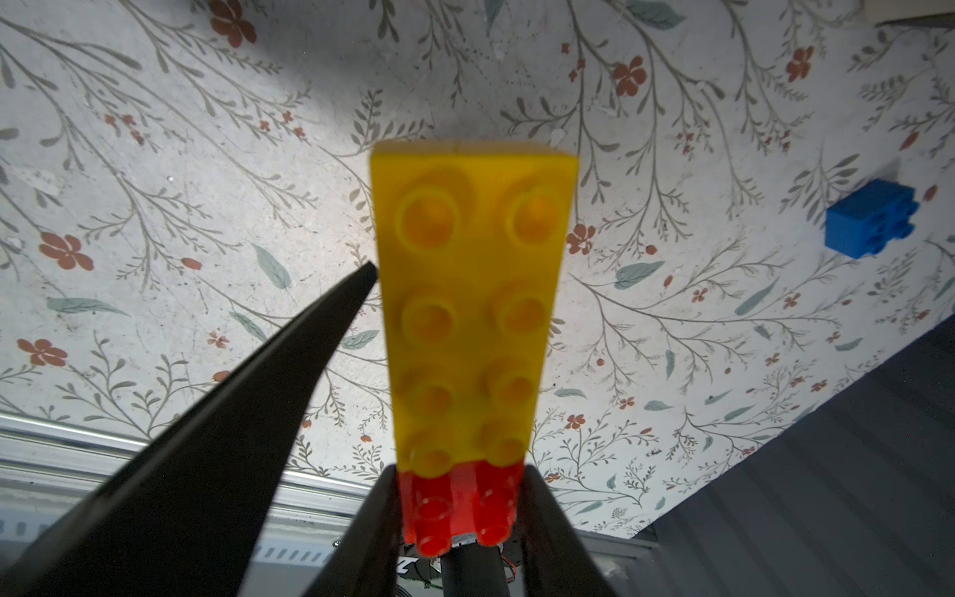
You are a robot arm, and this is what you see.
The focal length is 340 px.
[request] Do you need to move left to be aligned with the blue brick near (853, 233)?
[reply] no
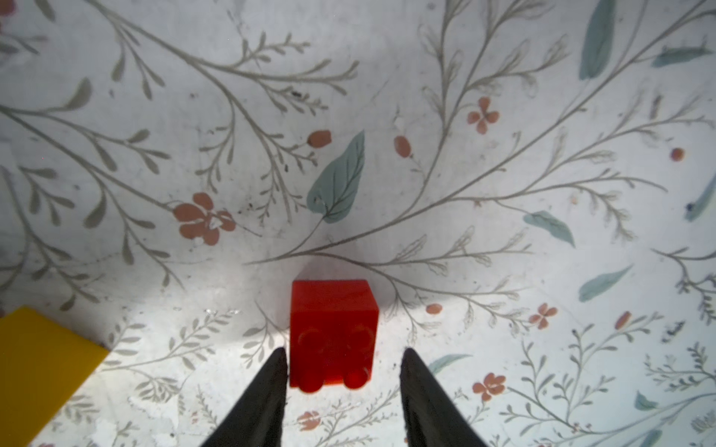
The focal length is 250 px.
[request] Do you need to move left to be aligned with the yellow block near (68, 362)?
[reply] yes
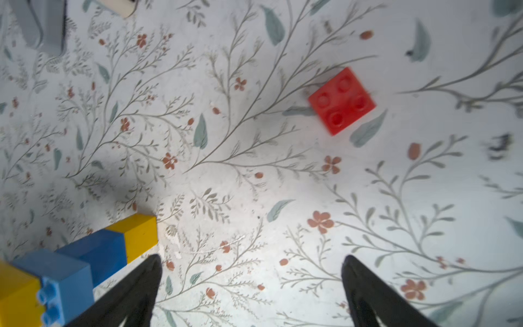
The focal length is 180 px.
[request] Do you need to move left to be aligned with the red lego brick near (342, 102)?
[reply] no
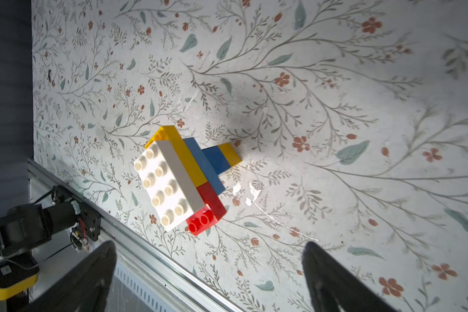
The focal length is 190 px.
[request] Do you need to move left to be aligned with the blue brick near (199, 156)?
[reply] yes
